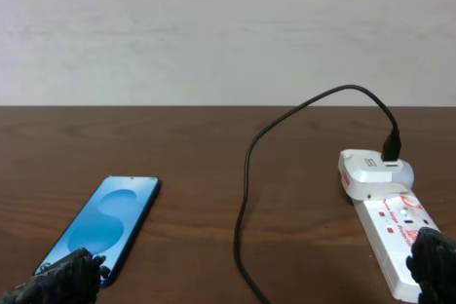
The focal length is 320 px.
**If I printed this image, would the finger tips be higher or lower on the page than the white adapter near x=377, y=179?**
Lower.

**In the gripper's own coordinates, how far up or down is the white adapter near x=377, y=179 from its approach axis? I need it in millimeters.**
Down 87 mm.

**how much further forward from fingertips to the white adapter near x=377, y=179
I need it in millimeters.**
210 mm.

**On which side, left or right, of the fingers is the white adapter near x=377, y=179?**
Right.

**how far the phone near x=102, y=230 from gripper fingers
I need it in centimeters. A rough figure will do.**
28 cm.

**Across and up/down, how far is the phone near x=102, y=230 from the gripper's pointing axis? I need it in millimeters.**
Left 145 mm; down 138 mm.

